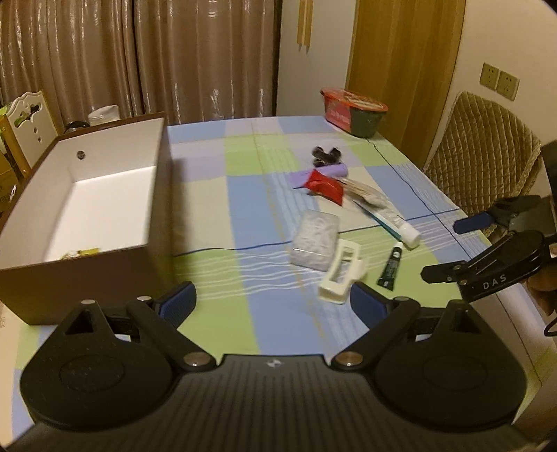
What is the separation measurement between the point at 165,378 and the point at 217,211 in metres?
0.365

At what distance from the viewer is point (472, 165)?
71.4 centimetres

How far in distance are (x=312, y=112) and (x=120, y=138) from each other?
807 mm

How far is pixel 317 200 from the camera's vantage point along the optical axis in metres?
0.437

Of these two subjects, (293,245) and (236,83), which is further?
(236,83)

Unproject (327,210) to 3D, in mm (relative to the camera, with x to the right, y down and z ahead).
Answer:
(89, -18, 420)

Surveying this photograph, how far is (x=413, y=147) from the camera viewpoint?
3.165 ft

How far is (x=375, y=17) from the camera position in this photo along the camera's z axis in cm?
56.1

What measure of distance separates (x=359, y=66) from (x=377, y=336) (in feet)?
2.750

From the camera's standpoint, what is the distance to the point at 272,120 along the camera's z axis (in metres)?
0.684

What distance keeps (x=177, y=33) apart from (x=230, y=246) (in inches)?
54.45

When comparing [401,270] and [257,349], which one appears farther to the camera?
[401,270]

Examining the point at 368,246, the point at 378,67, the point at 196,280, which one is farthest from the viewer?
the point at 378,67

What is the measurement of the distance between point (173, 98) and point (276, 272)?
4.698 ft

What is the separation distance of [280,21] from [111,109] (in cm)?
114.7

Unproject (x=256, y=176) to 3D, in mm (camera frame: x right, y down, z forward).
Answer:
(-32, -85, 480)

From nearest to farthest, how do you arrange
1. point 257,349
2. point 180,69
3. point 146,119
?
1. point 257,349
2. point 146,119
3. point 180,69

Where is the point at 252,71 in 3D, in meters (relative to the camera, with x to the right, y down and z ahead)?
(-0.122, -0.884, 1.339)

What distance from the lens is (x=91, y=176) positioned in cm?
44.9

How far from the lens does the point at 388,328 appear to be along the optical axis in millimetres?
72

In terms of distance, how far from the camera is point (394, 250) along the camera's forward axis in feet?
1.123

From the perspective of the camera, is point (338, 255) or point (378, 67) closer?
point (338, 255)

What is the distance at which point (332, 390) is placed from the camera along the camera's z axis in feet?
0.159
